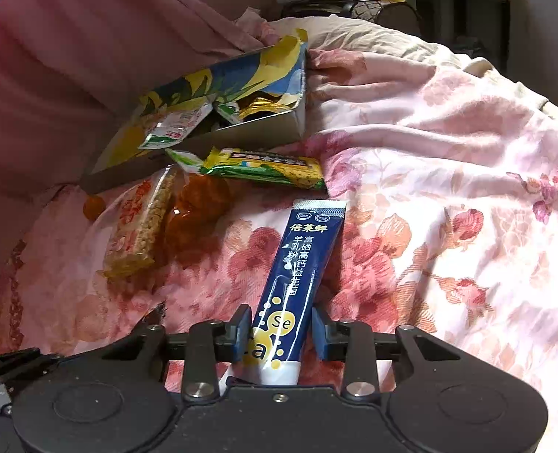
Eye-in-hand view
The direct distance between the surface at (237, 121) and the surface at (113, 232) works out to 17.8cm.
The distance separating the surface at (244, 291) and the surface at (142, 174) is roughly 21.6cm.
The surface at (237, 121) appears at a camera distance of 28.6cm.
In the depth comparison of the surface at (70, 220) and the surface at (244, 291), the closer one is the surface at (244, 291).
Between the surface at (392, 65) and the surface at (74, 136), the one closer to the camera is the surface at (392, 65).
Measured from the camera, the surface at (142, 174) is 31.2cm away.
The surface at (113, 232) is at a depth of 24.8cm.
